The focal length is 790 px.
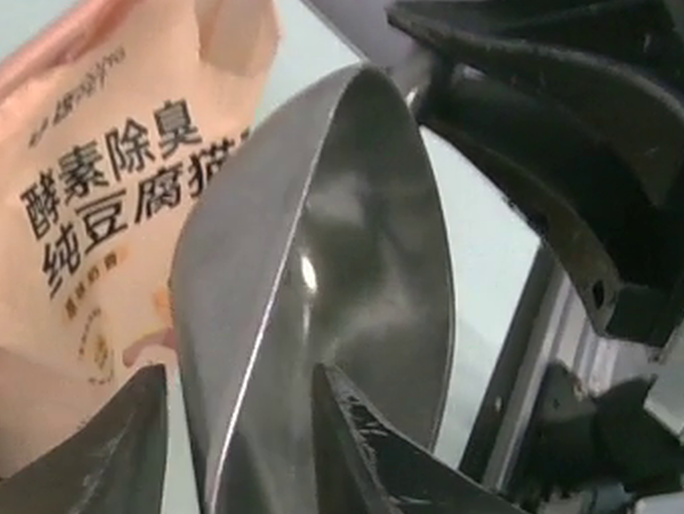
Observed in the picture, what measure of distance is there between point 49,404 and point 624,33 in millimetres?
299

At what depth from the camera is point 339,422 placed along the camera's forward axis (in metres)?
0.110

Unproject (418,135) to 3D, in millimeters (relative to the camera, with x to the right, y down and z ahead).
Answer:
(19, -32, 210)

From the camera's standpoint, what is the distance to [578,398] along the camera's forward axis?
0.748 meters

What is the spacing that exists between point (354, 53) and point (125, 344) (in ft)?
1.668

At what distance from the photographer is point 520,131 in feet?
0.778

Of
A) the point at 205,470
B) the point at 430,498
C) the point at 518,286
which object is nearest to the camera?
the point at 430,498

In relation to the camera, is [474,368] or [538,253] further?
[538,253]

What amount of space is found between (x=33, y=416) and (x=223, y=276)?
0.912ft

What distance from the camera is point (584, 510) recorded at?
0.687 meters

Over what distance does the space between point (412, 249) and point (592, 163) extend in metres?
0.054

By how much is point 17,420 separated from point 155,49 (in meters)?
0.198

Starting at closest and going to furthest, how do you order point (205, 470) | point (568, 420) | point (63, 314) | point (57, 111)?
point (205, 470)
point (57, 111)
point (63, 314)
point (568, 420)

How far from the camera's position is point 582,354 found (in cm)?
81.3

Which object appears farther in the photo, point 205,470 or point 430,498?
point 205,470

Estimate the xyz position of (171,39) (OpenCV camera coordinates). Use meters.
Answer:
(-0.077, -0.097, 0.345)

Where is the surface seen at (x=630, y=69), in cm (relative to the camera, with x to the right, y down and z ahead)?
(7.3, -4.8, 21.0)

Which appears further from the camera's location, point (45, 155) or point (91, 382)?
point (91, 382)

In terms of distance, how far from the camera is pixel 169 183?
36.5 cm

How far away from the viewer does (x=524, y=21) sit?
24.3 cm

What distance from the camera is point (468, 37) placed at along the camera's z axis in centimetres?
23.7

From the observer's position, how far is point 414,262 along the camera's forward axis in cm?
22.1

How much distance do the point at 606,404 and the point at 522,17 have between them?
476 mm
